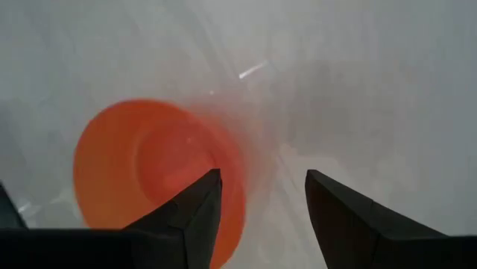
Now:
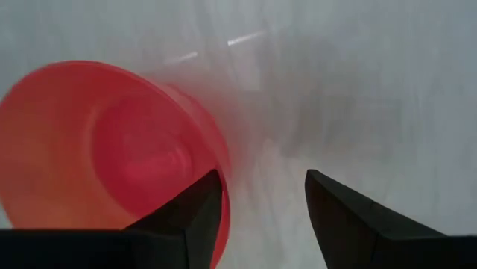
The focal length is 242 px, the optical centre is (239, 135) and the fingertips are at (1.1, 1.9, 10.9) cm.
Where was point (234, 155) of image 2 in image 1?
[249, 160]
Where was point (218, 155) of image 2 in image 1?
[235, 161]
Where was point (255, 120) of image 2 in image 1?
[264, 129]
